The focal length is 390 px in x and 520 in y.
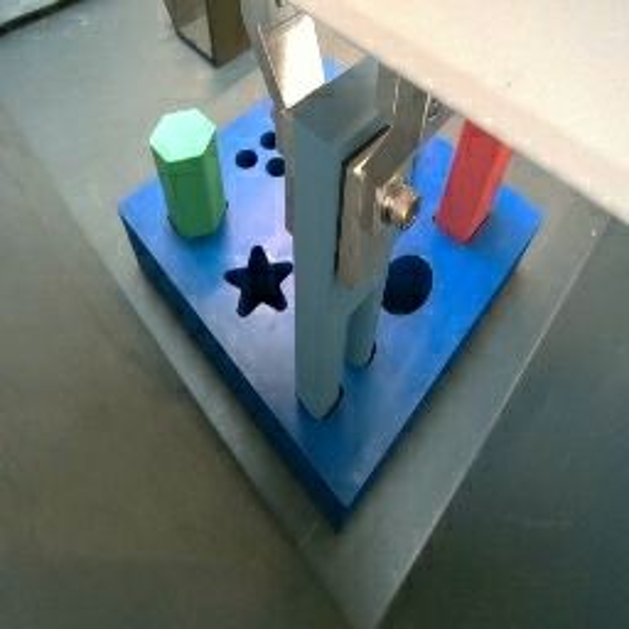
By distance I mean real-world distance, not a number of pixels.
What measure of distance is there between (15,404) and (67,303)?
0.277ft

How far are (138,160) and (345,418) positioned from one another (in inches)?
11.70

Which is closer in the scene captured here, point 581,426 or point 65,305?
point 581,426

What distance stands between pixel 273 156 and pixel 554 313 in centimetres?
24.4

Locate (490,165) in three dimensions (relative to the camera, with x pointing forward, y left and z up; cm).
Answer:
(22.9, -10.9, 6.8)

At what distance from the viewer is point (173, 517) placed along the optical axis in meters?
0.182

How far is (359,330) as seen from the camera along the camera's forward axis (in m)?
0.211

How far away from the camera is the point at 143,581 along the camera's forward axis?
0.498ft

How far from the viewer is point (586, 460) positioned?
0.167 metres

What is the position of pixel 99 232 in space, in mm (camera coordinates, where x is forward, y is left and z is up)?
(336, 183, 56)

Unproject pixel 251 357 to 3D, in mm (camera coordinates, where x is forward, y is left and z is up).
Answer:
(227, 33, -18)

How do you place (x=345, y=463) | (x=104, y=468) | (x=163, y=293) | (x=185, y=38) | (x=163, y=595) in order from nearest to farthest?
(x=163, y=595) < (x=104, y=468) < (x=345, y=463) < (x=163, y=293) < (x=185, y=38)

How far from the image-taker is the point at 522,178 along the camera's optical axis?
37.9 cm

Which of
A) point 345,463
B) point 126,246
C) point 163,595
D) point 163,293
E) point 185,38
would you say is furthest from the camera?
point 185,38

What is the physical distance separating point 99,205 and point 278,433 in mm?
252

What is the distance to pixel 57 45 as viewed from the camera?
18.53 inches

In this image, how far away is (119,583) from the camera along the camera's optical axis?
0.475 ft

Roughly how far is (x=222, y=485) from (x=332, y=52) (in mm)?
416

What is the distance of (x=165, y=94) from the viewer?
0.429 meters

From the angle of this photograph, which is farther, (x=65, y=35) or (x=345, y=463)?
(x=65, y=35)

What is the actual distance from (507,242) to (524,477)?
13.3 centimetres

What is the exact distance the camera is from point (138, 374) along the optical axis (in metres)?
0.240

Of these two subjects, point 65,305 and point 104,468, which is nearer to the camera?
point 104,468
